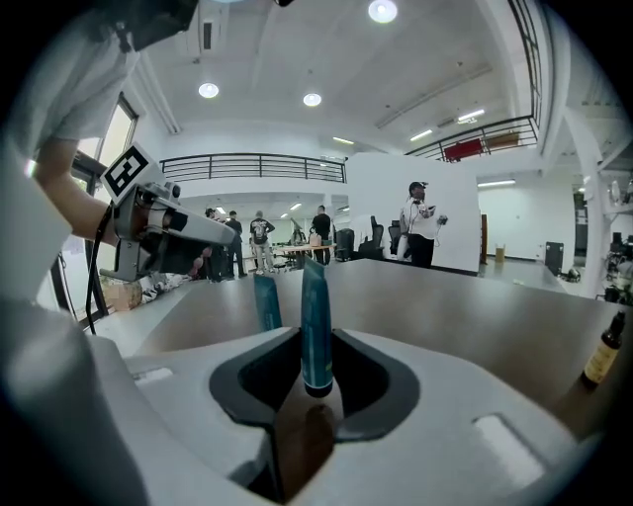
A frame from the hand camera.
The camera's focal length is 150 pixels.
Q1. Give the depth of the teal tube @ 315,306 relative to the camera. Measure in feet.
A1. About 0.3 ft.

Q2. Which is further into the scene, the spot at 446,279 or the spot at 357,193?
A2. Farther: the spot at 357,193

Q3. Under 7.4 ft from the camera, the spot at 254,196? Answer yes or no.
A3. no

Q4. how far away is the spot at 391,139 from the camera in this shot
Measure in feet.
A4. 19.3 ft or so.

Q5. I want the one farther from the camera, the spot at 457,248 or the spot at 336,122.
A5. It would be the spot at 336,122.

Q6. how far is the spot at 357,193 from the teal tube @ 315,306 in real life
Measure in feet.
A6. Best guess: 16.5 ft.

